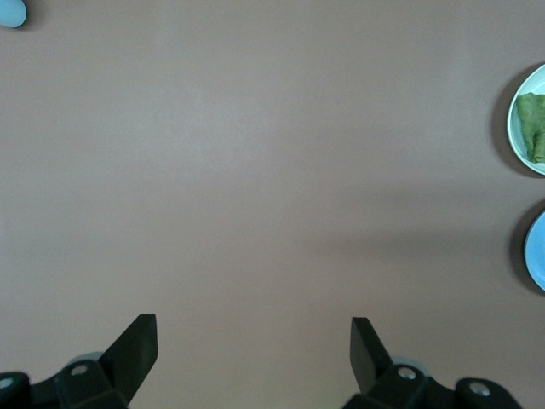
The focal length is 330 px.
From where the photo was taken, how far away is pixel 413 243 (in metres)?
0.605

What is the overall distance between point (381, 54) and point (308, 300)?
1.519 ft

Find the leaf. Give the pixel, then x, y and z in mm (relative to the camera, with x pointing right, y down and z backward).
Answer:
[531, 126], at (438, -139, -558)

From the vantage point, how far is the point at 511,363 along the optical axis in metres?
0.623

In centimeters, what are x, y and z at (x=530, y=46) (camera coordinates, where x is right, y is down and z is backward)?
(42.6, -26.9, -54.7)

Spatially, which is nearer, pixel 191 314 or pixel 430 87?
pixel 430 87

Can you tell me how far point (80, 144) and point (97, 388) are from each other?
63.8cm

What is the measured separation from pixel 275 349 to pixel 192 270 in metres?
0.228

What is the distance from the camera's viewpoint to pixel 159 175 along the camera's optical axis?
0.621m

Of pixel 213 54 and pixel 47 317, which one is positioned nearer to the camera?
pixel 213 54

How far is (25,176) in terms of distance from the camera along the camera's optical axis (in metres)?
0.640

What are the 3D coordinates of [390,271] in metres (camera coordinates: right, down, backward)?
(0.215, 0.118, -0.615)

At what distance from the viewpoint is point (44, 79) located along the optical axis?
0.611 meters

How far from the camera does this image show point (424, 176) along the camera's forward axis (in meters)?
0.587

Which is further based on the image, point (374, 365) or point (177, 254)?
point (177, 254)

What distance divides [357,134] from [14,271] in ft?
2.400

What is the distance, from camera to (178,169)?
617mm

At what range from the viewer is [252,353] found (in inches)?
25.86
